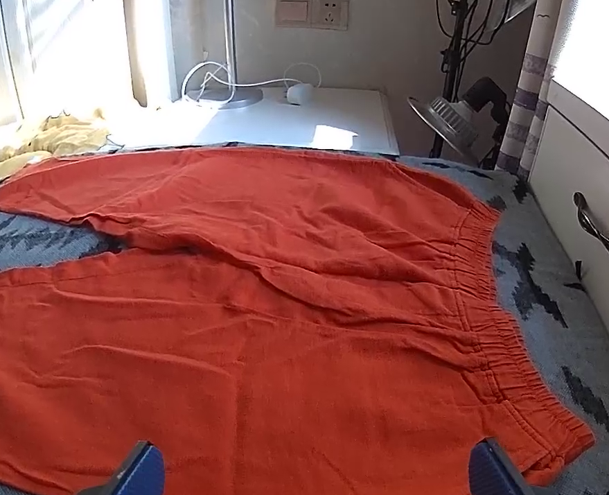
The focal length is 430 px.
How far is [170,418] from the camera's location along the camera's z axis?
0.264 m

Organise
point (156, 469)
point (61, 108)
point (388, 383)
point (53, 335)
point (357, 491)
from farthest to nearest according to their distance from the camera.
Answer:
1. point (61, 108)
2. point (53, 335)
3. point (388, 383)
4. point (357, 491)
5. point (156, 469)

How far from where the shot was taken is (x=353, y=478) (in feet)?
0.756

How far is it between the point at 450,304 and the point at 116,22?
108.2cm

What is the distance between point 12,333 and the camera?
0.330m

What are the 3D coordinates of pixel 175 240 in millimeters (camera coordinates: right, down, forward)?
(-128, -10, 416)

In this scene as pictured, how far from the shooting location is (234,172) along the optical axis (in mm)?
565

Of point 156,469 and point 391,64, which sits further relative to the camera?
point 391,64

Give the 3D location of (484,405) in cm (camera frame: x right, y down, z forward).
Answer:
(12.8, 10.7, 26.7)

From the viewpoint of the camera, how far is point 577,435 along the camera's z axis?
22.2 cm

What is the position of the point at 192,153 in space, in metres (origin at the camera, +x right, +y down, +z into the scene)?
(-0.169, -0.147, 0.628)

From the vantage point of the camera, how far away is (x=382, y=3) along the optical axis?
35.97 inches

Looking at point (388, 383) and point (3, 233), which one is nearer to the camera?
point (388, 383)

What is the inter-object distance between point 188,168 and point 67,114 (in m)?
0.629

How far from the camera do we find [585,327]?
360 mm

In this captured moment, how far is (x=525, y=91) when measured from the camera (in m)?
0.578

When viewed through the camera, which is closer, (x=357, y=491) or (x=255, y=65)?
(x=357, y=491)

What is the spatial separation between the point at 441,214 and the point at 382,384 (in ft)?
0.839

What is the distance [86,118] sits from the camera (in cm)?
92.9

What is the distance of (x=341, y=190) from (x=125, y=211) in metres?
0.262

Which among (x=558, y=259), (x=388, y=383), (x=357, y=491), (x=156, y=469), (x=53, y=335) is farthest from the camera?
(x=558, y=259)

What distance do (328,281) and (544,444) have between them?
22.1 cm

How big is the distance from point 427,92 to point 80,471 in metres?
1.083
